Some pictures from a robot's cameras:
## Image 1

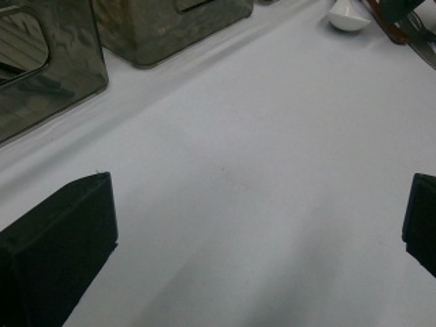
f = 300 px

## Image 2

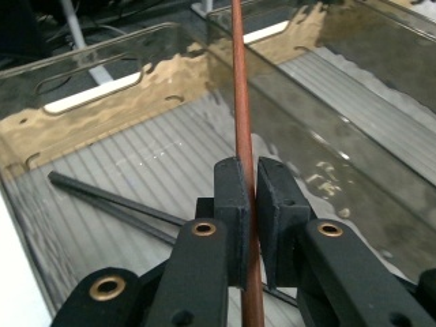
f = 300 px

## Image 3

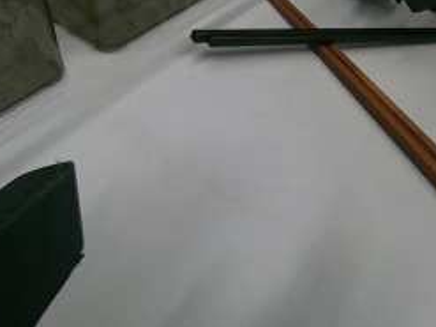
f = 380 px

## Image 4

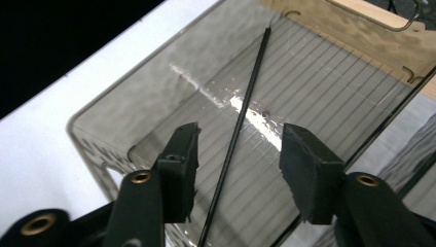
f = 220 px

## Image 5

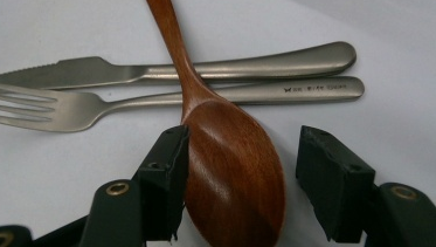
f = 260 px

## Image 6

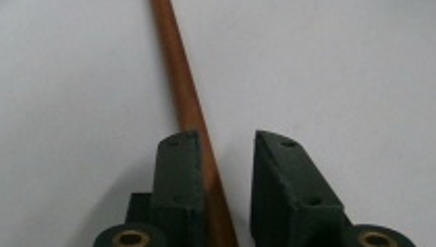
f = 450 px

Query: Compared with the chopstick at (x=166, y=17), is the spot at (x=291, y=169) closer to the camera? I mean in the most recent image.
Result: Yep.
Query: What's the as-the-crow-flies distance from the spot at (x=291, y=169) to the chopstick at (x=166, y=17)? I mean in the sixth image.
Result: 3.1 in
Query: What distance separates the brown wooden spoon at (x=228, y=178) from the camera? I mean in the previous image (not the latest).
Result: Maybe 3.6 in.
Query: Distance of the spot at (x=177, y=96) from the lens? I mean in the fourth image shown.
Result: Roughly 9.1 in.
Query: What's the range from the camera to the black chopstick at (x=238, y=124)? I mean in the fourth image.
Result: 8.6 in or so.
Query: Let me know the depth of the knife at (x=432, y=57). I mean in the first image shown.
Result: It's about 10.8 in away.
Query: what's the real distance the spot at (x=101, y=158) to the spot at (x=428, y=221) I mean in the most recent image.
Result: 3.5 in or so.
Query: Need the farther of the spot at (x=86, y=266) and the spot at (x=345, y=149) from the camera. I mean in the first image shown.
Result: The more distant is the spot at (x=345, y=149).
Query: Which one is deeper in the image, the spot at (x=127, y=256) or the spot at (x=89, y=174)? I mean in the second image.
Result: It's the spot at (x=89, y=174).
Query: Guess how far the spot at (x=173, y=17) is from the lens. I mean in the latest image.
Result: The depth is 5.6 in.
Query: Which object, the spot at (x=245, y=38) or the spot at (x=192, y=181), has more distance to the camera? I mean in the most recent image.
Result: The spot at (x=245, y=38) lies farther out.
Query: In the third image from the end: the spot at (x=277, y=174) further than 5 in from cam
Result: Yep.
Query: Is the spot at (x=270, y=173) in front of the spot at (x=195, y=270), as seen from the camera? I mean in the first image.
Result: Nope.
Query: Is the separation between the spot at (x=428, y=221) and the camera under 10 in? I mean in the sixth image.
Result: Yep.
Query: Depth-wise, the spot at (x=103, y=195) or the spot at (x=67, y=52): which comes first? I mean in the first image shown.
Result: The spot at (x=103, y=195) is the nearer one.
